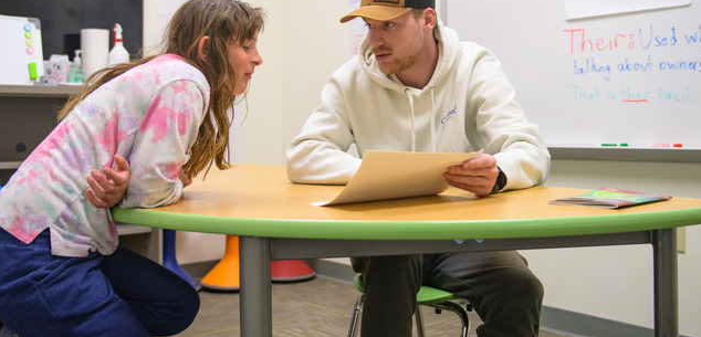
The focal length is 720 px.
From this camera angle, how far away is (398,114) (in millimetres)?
1883

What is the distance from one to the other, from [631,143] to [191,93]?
1.78 m

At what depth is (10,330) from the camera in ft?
4.07

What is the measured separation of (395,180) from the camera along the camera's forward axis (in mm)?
1179

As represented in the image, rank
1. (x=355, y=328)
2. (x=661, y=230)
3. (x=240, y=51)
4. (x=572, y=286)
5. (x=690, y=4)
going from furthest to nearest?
(x=572, y=286) > (x=690, y=4) > (x=355, y=328) > (x=240, y=51) > (x=661, y=230)

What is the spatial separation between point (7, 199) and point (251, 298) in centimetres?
50

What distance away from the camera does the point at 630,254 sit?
2.56 meters

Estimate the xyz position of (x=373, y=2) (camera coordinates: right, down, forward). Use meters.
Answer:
(0.06, -0.41, 1.78)

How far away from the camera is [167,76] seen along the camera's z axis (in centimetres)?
126

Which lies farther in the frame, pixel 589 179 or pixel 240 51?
pixel 589 179

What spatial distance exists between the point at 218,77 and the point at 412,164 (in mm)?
469

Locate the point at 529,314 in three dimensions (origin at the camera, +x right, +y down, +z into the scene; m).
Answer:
(0.36, 0.30, 1.47)

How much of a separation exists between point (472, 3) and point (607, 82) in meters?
0.70

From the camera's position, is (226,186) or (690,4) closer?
(226,186)

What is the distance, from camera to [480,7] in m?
2.95

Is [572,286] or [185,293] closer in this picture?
[185,293]

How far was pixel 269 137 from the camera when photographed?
405cm

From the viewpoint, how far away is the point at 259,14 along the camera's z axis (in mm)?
1479

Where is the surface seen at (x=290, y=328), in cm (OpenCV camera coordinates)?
(-24, 63, 286)

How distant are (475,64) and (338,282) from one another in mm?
2080

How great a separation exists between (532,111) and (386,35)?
3.90 ft

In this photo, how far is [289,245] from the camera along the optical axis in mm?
1027

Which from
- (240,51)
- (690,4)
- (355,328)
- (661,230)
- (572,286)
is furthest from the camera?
(572,286)
